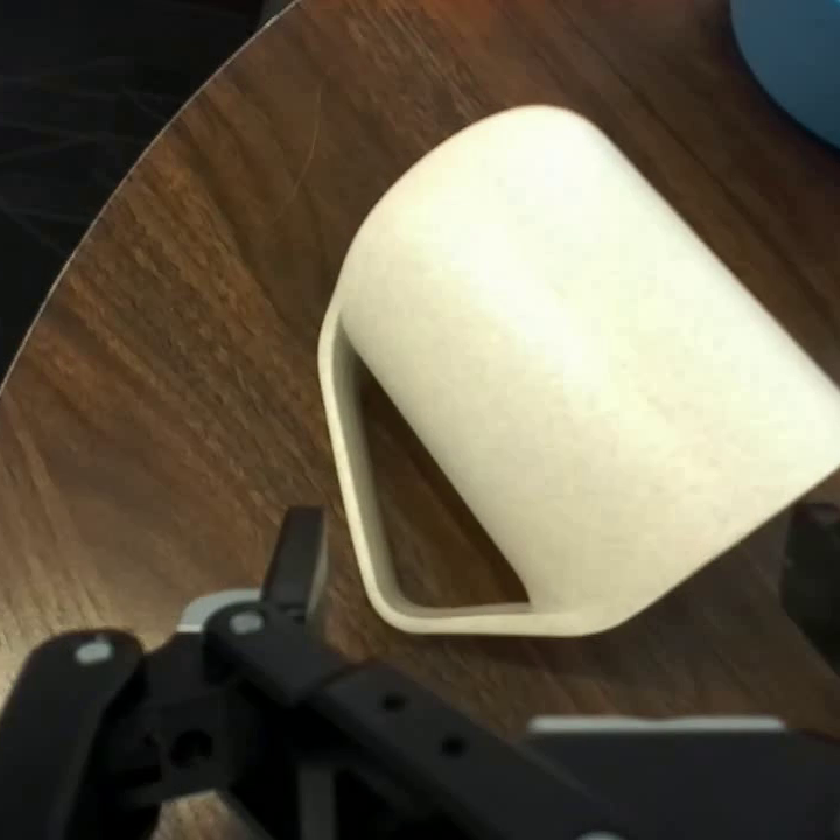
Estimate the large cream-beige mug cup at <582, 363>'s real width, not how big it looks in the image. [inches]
4.2
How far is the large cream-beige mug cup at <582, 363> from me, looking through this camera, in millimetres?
155
